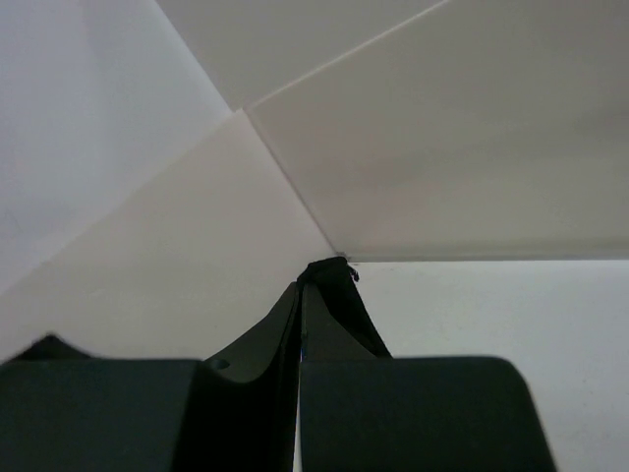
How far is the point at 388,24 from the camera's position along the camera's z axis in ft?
2.23

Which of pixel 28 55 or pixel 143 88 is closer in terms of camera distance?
pixel 28 55

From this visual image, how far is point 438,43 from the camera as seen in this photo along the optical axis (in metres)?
0.66

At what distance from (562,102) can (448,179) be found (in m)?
0.27

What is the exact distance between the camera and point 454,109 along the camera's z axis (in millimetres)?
725

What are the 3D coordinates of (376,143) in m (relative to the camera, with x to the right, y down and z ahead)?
(0.139, -0.220, 0.884)

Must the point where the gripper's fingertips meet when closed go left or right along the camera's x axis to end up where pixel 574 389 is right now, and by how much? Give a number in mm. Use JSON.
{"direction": "right", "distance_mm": 396}

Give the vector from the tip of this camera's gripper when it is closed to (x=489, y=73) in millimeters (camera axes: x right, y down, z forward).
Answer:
(297, -299, 496)

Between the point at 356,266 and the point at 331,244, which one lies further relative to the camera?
the point at 331,244

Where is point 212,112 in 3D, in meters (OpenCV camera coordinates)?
(-0.273, -0.334, 1.016)

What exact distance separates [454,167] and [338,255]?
585 mm

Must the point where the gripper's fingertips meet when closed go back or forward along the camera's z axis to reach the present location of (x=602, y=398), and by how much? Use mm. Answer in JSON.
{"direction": "forward", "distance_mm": 401}

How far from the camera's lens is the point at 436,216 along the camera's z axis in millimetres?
945

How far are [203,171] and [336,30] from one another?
467 millimetres

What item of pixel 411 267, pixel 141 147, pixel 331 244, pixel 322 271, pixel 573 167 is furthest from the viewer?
pixel 331 244

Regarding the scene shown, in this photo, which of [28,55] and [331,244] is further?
[331,244]

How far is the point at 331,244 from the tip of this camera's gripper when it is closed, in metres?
1.15

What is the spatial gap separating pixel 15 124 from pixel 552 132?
0.97m

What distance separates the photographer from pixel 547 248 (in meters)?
0.83

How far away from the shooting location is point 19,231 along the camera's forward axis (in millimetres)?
718

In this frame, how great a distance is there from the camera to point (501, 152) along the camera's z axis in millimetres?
733

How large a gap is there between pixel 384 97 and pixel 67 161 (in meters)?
0.66

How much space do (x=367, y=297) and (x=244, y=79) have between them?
0.64 metres

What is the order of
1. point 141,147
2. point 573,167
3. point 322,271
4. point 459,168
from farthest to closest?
1. point 141,147
2. point 459,168
3. point 573,167
4. point 322,271

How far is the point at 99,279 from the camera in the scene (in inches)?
31.86

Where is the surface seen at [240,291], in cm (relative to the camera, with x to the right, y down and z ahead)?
(-20.8, 14.2, 105.9)

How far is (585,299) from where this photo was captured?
0.68 m
